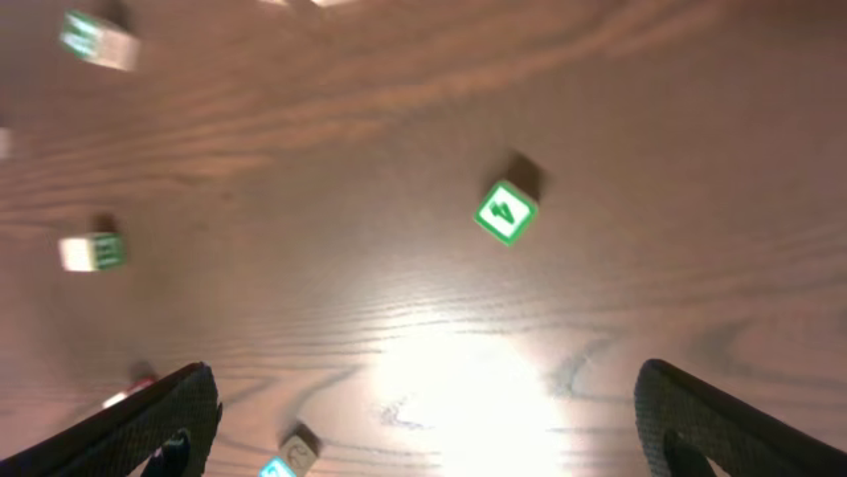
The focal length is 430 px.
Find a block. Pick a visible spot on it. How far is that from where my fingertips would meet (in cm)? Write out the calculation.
Where the fingertips would meet: pixel (418, 394), depth ≈ 9.5 cm
Block: pixel (93, 252), depth ≈ 37.2 cm
Ahead = object depth - fingertip depth = 37.2 - 9.5 = 27.7 cm
Right of the fingertips ≈ -28.5 cm
Down from the fingertips ≈ -2.1 cm
Total distance = sqrt(ahead^2 + right^2 + down^2) = sqrt(27.7^2 + (-28.5)^2 + (-2.1)^2) = 39.8 cm
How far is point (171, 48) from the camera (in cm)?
34.6
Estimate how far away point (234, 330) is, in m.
0.378
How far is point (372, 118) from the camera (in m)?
0.310
